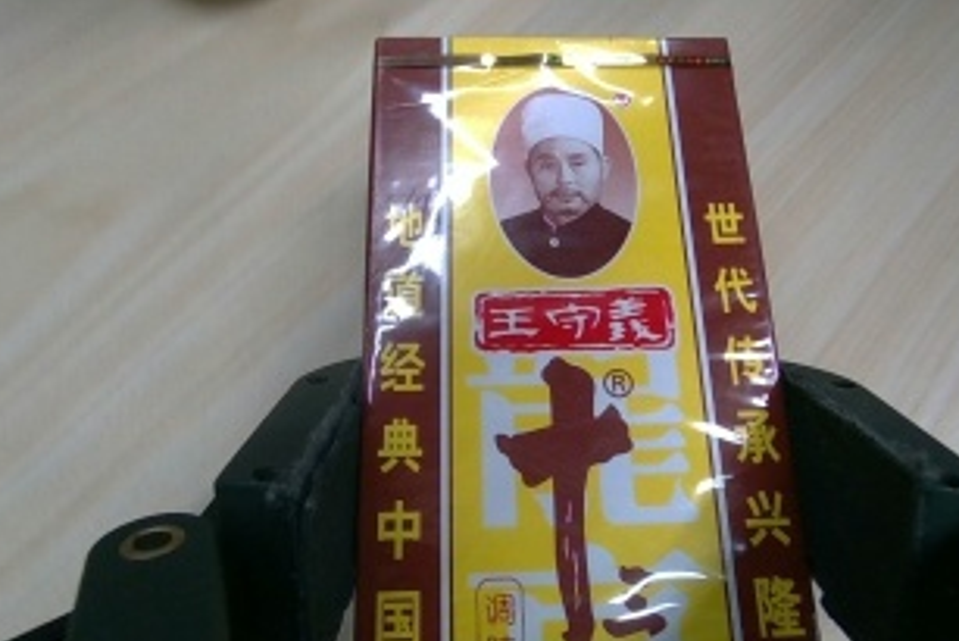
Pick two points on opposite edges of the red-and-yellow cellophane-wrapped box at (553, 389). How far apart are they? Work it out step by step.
True size ≈ 5.0 cm
Endpoints: (367, 389), (779, 389)
Apparent size = 779 - 367 = 412 px
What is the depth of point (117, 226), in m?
0.145
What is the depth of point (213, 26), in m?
0.167
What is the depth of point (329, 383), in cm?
8.3
